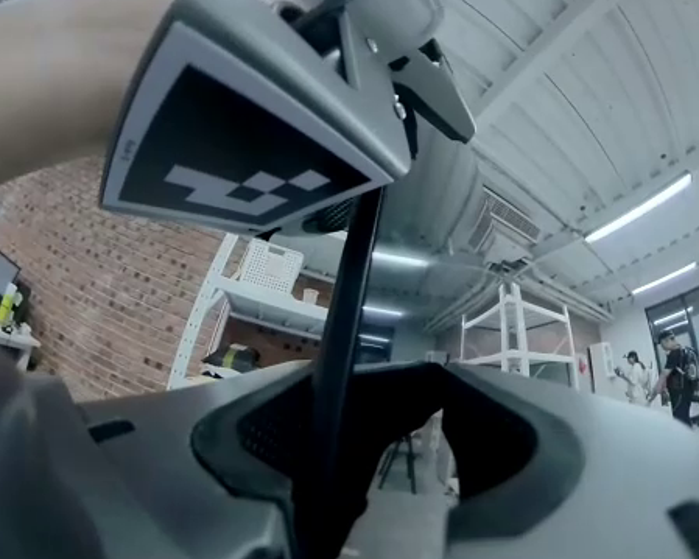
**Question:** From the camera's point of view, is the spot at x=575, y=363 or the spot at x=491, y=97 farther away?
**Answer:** spot at x=575, y=363

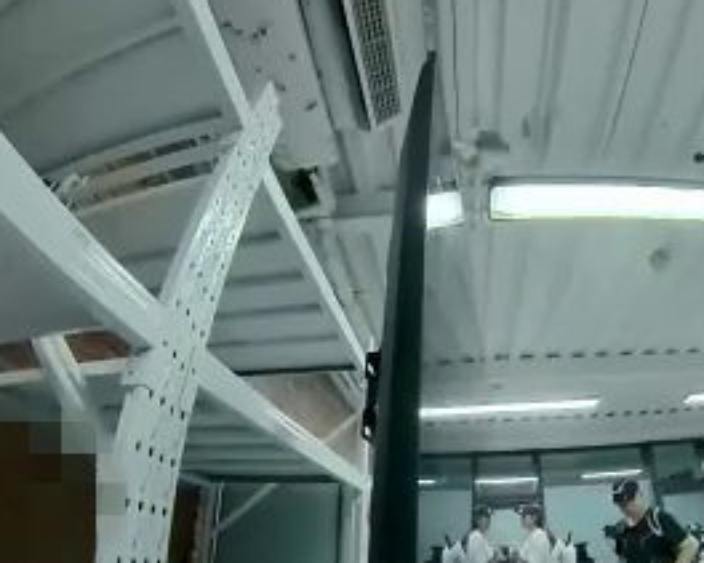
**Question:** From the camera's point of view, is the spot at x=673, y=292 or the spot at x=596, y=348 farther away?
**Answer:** spot at x=596, y=348

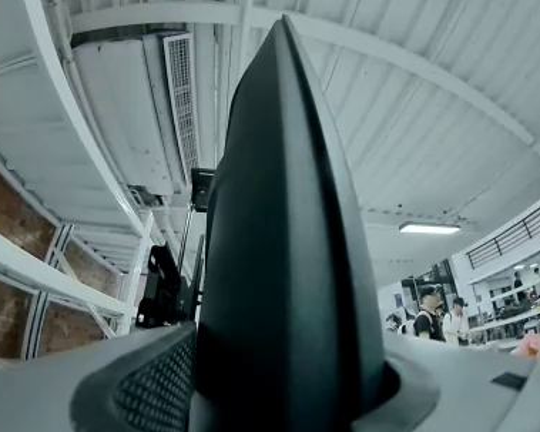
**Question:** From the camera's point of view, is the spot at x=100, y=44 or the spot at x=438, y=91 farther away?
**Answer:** spot at x=438, y=91

